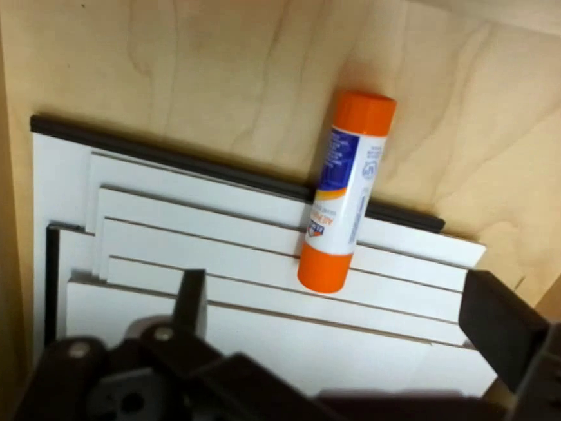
Input: Turning the picture 90 degrees anticlockwise into portrait, which half would hold the dark strip, the top or bottom?
Output: bottom
Input: The dark strip gets reached by a sideways scan starting at the image centre if the scan goes which way, left or right?
Output: left
